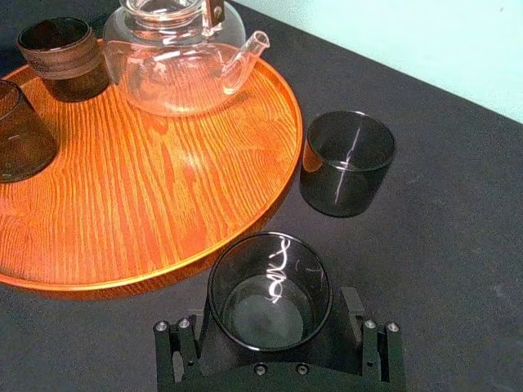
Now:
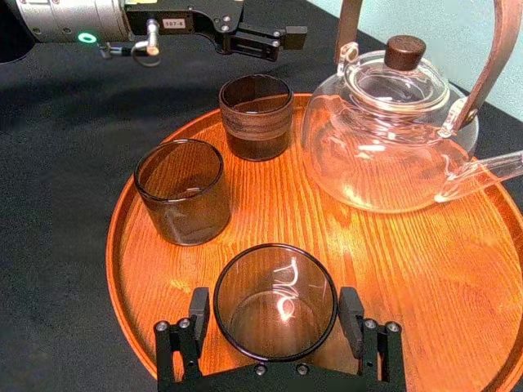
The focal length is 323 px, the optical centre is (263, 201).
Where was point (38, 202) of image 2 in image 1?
out of view
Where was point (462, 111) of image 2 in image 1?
[207, 8]
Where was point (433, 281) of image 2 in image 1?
[233, 153]
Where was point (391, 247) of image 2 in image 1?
[201, 138]
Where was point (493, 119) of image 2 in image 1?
[286, 33]
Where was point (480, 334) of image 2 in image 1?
[265, 177]
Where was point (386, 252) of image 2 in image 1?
[197, 143]
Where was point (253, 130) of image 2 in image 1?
[61, 67]
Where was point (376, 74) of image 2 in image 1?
out of view
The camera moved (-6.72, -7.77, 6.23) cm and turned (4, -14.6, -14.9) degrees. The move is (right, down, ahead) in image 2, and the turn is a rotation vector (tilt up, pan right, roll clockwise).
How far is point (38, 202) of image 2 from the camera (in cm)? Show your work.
Same point in image 1: out of view, so can't triangulate
Depth ~ 30.5 cm
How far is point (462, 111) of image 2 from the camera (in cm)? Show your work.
Same point in image 1: (207, 8)
Lens distortion: small
With the camera's turn undone = (207, 8) rotated by (-4, 14.6, 14.9) degrees = (337, 39)
Parallax in x = 337 - 462 = -125 px
Pixels from centre = 337 - 263 = 74 px
Depth = (focal length * move right - pixels from centre * move ahead) / parallax = (323 * (-6.72) - 74 * 6.23) / (-125) = (-2170.56 - 461.02) / (-125) = -2631.58 / (-125) = 21.1 cm
